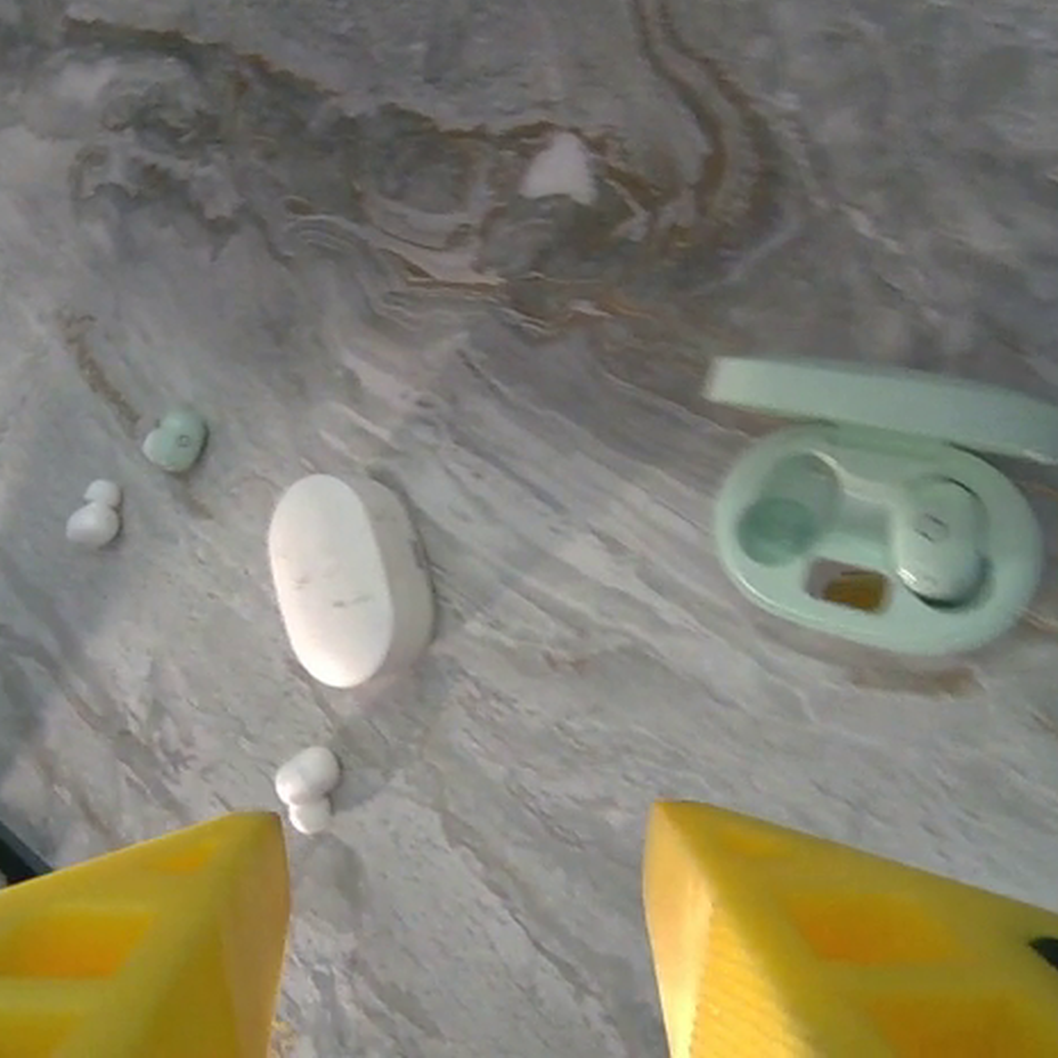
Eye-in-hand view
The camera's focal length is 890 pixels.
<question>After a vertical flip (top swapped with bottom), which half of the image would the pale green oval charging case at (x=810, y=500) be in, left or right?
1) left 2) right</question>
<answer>2)</answer>
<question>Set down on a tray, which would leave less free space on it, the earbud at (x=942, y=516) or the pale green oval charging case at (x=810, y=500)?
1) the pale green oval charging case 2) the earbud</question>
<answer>1)</answer>
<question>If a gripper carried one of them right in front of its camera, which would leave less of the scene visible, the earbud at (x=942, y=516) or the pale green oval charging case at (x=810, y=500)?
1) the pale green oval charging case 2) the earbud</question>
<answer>1)</answer>
